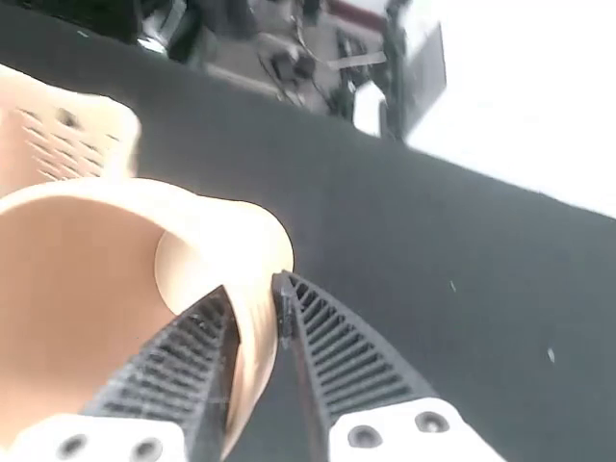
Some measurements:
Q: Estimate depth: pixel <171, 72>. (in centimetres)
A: ~44.2 centimetres
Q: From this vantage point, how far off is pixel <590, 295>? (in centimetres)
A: ~48.9 centimetres
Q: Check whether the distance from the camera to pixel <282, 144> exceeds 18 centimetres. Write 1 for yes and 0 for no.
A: 1
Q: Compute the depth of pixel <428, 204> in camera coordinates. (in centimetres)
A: ~47.2 centimetres
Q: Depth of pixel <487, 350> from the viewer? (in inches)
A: ~16.4 inches
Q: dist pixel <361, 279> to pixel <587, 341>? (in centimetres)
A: ~25.9 centimetres
